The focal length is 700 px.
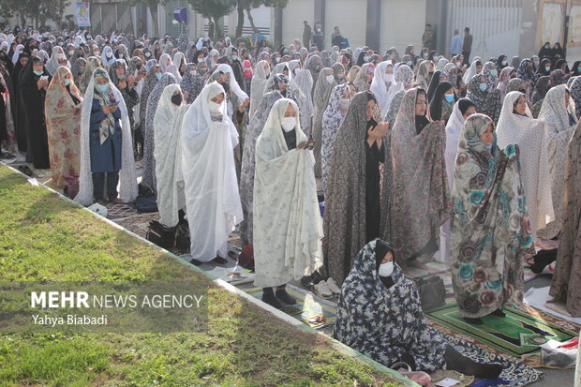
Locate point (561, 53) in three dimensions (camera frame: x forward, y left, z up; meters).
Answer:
(20.56, -7.99, 4.11)

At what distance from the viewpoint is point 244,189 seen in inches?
275

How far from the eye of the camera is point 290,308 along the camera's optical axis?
586 centimetres

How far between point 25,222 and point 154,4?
2974cm

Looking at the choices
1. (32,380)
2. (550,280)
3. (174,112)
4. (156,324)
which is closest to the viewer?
(32,380)

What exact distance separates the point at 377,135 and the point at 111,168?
3.99 m

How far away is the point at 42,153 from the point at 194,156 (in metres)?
5.05

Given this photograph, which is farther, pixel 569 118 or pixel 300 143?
pixel 569 118

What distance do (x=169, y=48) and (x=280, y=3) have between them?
9.28m

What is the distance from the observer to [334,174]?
20.9 ft

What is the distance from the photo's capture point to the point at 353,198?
6.34 metres

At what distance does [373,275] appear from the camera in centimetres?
462

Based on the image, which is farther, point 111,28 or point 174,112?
point 111,28

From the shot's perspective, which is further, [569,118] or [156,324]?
[569,118]

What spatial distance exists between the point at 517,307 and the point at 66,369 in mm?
3686

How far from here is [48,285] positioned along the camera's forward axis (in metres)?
5.56

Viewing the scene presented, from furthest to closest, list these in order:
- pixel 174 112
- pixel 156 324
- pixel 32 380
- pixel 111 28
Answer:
pixel 111 28
pixel 174 112
pixel 156 324
pixel 32 380

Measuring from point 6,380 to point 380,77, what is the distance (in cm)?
932

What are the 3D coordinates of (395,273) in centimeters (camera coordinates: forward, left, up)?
(472, -71, -54)

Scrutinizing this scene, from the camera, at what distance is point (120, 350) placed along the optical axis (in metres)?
4.50

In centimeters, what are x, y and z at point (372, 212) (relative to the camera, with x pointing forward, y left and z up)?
(653, -77, -18)

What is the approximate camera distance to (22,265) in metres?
5.99

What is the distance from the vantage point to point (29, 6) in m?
40.2
